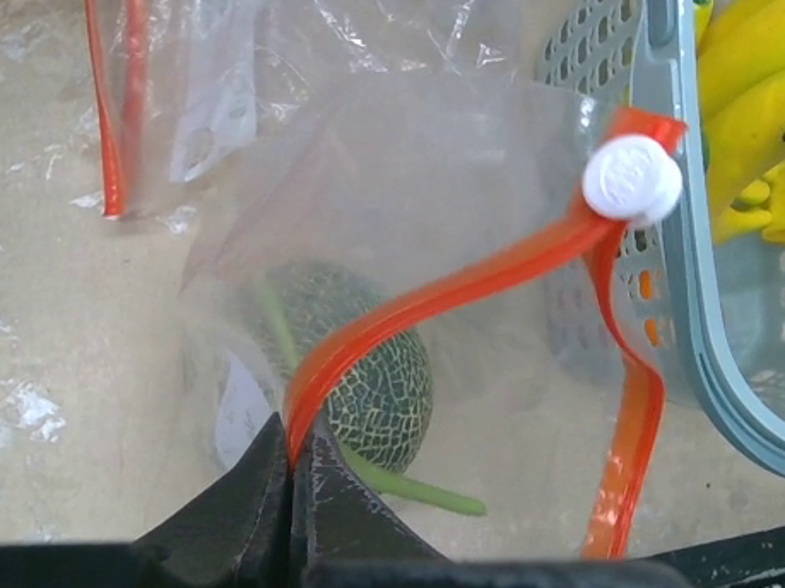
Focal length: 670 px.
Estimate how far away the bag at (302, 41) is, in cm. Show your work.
True size ≈ 26.6 cm
Endpoints: (93, 57), (516, 26)
Size in the image = √((516 − 93)² + (57 − 26)²) = 424 px
Depth = focal length × true size / size in the image = 670 × 26.6 / 424 = 42.0 cm
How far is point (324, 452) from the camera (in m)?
0.11
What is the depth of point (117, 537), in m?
0.37
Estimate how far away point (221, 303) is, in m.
0.38
